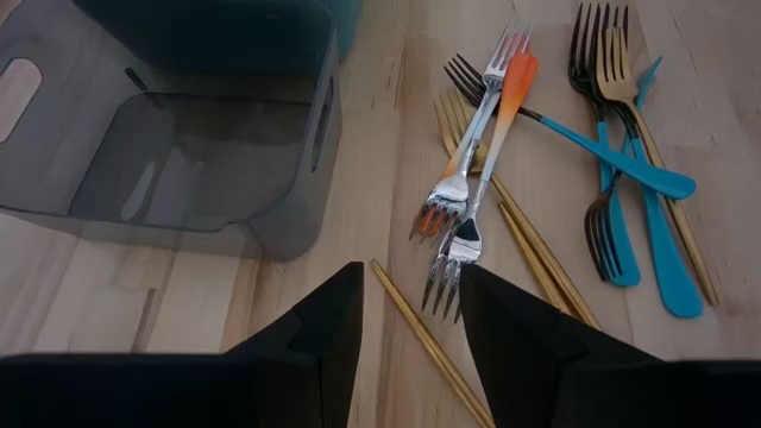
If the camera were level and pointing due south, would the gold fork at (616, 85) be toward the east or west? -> west
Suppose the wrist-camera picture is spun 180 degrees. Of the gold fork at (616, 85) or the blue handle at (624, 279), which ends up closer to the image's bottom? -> the gold fork
